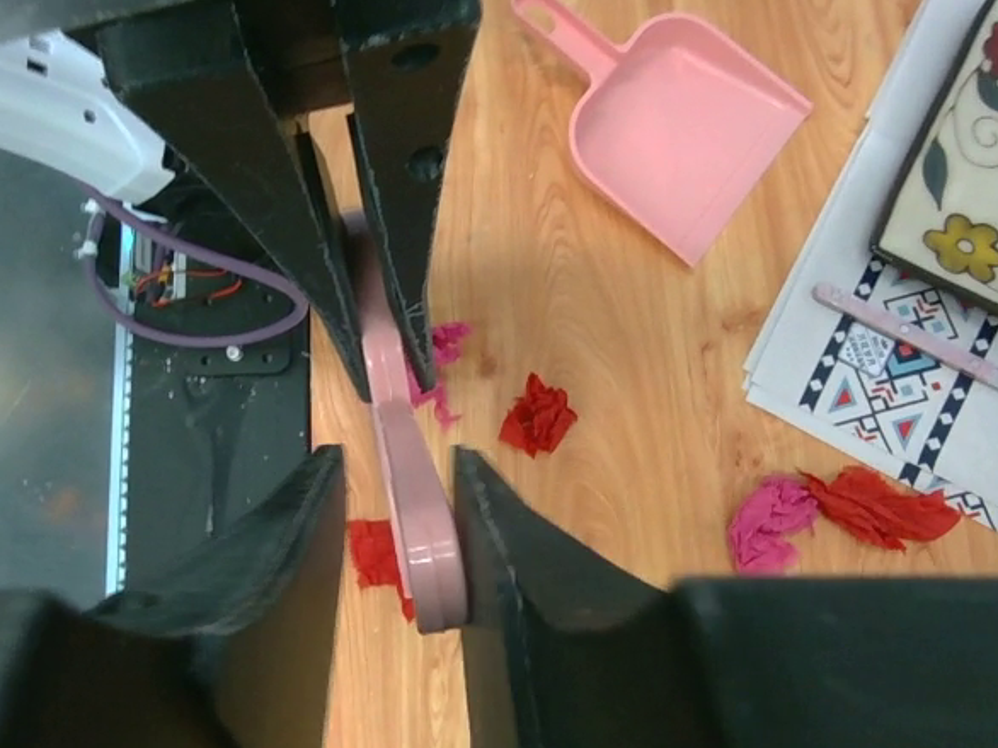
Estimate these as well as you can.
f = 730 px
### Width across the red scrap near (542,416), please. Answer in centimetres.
About 3.4 centimetres across.

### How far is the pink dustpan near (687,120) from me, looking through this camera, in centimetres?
49.7 centimetres, roughly.

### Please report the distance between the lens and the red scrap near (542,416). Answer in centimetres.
Roughly 44.8 centimetres.

